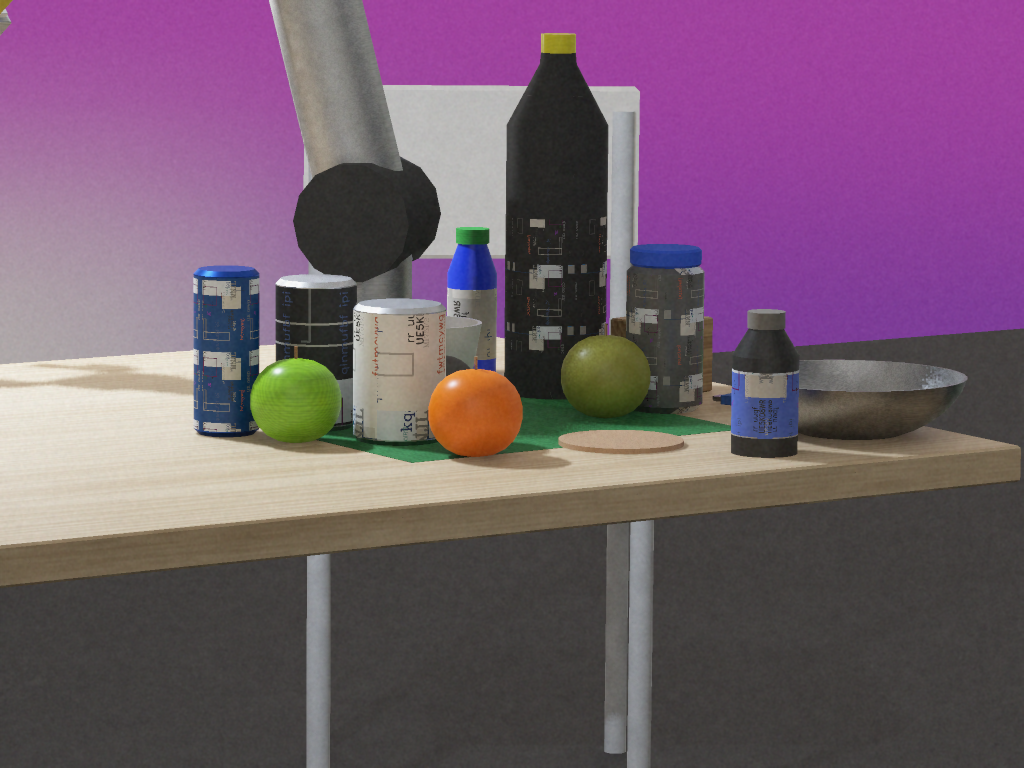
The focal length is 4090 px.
Estimate depth: the coaster @ column 621, row 441. Tell me briefly. It's 10.7 ft away.
How far away from the viewer does pixel column 568, row 670 sit? Tell me briefly. Looks like 18.8 ft.
Determine the additional camera distance of pixel column 83, row 756 over the bottle @ column 554, row 221. Tell me briefly. Pixel column 83, row 756 sits 5.5 ft further back.
i need the depth for the jar @ column 668, row 323
Tell me briefly. It's about 11.2 ft away.
For pixel column 456, row 350 and pixel column 118, row 685, which is farther from the camera? Tell me briefly. I think pixel column 118, row 685.
